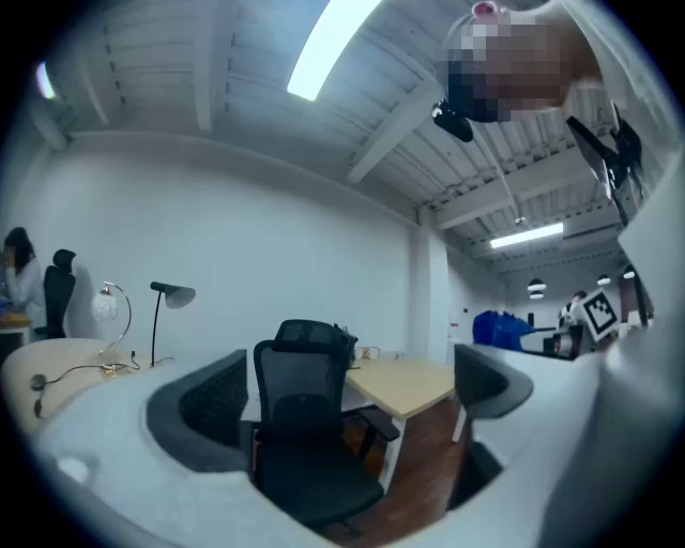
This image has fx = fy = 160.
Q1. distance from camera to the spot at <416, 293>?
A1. 7.2 ft.

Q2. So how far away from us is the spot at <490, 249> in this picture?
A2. 9.5 ft.

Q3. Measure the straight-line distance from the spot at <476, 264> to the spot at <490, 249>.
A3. 3.1 ft.

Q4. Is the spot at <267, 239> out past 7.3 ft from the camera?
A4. No.

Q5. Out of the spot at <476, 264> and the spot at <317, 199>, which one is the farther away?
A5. The spot at <476, 264>.

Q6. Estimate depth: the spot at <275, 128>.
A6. 4.4 ft.

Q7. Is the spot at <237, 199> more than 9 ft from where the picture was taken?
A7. No.

